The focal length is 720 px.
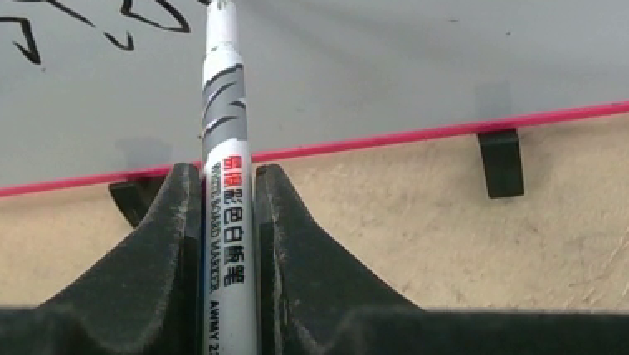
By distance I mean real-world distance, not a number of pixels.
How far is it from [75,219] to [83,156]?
56mm

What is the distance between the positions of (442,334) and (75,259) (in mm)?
328

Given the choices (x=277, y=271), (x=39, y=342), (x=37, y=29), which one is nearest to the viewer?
(x=39, y=342)

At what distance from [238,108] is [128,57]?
0.085 metres

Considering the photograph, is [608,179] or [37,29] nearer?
[37,29]

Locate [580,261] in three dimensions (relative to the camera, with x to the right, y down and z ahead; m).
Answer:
(0.096, 0.030, 0.278)

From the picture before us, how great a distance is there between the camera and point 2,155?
0.294 meters

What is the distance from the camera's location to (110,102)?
0.826ft

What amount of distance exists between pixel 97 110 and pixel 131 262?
0.180 meters

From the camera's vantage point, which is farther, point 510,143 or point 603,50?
point 510,143

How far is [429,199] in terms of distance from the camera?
11.59 inches

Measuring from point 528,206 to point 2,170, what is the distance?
220 mm

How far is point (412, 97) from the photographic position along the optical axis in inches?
9.63

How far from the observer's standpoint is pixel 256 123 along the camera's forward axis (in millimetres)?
263

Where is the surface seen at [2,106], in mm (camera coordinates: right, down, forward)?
(-116, -26, 256)

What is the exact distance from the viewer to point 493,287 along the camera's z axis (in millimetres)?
286

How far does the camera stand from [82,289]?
3.31 inches

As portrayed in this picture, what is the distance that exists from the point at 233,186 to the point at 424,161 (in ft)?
0.577

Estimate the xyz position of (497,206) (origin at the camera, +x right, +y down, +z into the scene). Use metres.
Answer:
(0.069, 0.010, 0.287)

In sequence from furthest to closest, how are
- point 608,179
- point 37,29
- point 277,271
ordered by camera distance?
1. point 608,179
2. point 37,29
3. point 277,271

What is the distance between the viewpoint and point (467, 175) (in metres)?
0.291

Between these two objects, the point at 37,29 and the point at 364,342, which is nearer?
the point at 364,342

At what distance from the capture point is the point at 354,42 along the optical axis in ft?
0.708
